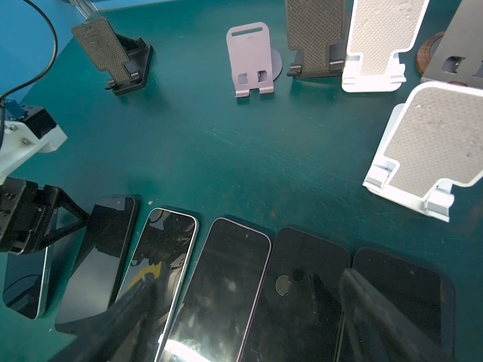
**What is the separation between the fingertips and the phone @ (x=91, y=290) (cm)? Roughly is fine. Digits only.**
25

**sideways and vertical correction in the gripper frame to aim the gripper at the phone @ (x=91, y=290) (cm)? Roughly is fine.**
left by 18, down by 15

